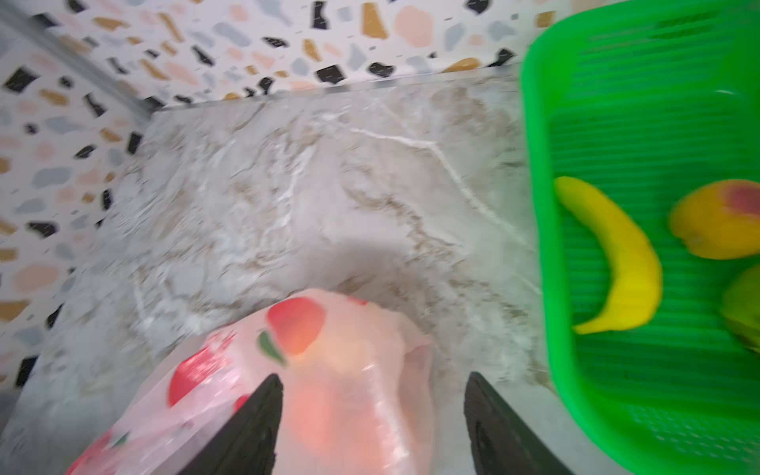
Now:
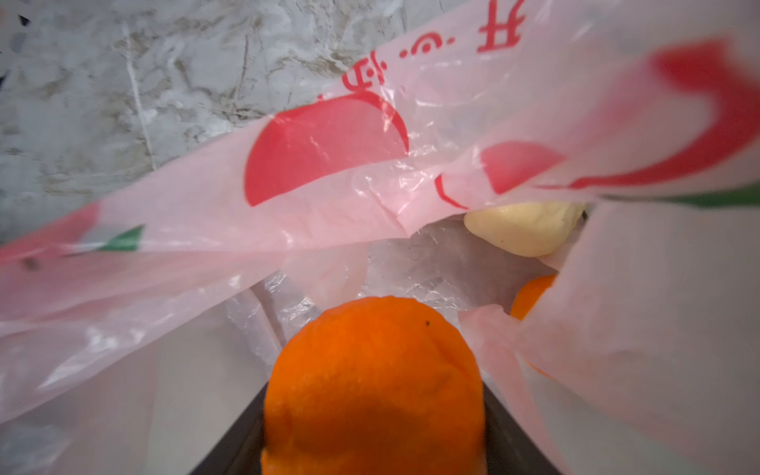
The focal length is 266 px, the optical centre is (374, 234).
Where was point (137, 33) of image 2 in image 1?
[141, 267]
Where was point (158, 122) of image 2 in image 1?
[154, 325]
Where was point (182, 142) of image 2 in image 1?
[170, 335]
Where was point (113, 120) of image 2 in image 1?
[126, 330]
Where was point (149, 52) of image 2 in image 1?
[148, 278]
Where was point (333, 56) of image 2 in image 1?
[255, 257]
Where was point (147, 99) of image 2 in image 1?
[148, 310]
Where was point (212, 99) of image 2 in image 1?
[187, 301]
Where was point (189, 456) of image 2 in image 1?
out of view
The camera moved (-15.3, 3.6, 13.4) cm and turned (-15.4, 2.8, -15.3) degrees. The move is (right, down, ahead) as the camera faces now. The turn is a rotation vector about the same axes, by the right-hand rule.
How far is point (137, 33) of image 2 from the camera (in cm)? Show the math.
Match in image 1: (141, 267)
Lens distortion: small, but non-square pixels can throw off triangulation
Depth ~ 31.7 cm
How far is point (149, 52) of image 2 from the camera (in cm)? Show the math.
Match in image 1: (148, 278)
Lens distortion: small, but non-square pixels can throw off triangulation
Depth ~ 30.9 cm
